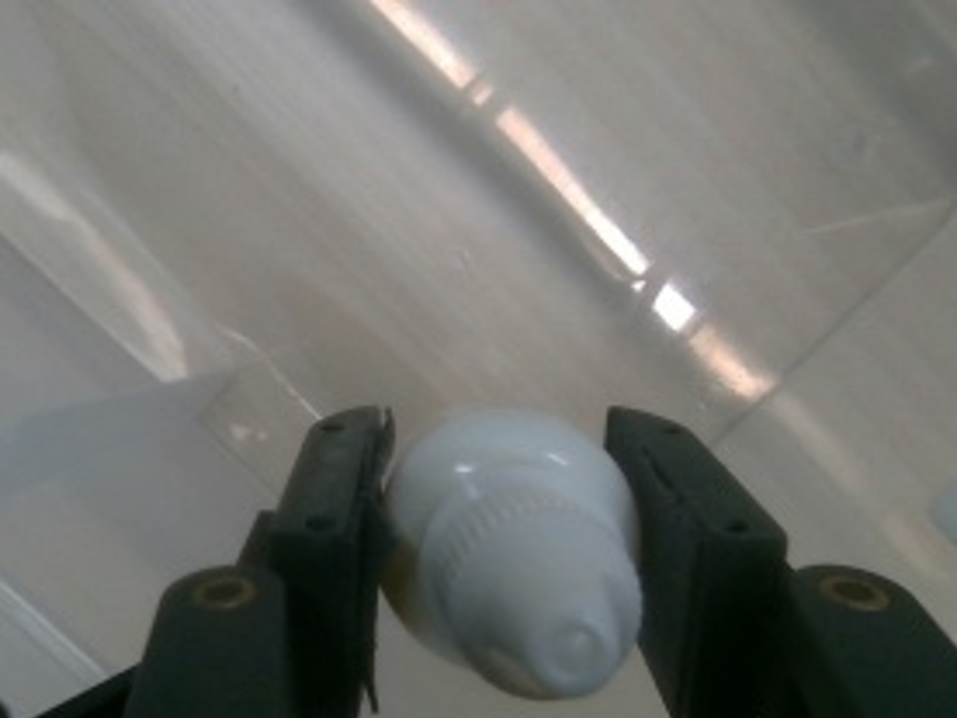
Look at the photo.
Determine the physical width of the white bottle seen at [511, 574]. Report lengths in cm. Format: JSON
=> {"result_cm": 2.6}
